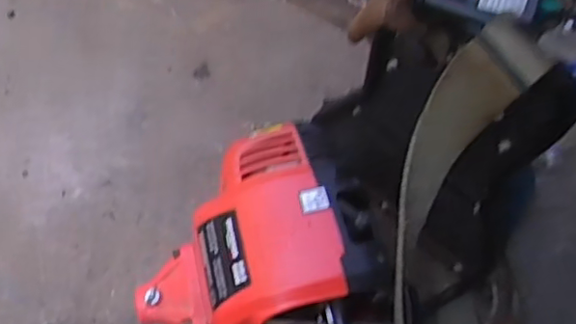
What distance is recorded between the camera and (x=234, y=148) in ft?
1.782

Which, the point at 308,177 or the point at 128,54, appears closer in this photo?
the point at 308,177

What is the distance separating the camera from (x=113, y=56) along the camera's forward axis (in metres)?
0.913

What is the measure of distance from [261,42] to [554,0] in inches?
18.10

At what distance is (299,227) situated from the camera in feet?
1.615

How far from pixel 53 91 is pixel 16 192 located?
17.5cm

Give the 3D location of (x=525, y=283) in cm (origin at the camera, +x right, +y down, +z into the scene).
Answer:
(30.1, 15.6, 84.7)

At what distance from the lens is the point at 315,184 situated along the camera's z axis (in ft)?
1.662

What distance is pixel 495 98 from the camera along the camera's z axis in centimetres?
44.1

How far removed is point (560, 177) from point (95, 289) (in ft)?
2.605

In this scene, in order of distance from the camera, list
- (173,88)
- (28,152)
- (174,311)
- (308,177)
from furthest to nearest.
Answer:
1. (173,88)
2. (28,152)
3. (174,311)
4. (308,177)

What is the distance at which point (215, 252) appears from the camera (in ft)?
1.682

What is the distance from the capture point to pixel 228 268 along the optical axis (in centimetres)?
50.1

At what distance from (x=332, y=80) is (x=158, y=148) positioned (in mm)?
277

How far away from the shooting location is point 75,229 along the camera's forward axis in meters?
0.776

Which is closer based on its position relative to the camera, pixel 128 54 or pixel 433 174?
pixel 433 174

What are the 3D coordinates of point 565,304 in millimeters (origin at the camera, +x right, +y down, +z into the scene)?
(371, 192, 901)

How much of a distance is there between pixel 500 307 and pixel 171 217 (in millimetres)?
412

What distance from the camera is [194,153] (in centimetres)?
85.2

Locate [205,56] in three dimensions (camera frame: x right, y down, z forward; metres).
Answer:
(-0.129, -0.166, 0.920)

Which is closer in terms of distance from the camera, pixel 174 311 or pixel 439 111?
pixel 439 111

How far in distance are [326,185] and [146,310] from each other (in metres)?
0.221

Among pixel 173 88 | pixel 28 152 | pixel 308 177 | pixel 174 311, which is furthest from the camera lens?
pixel 173 88
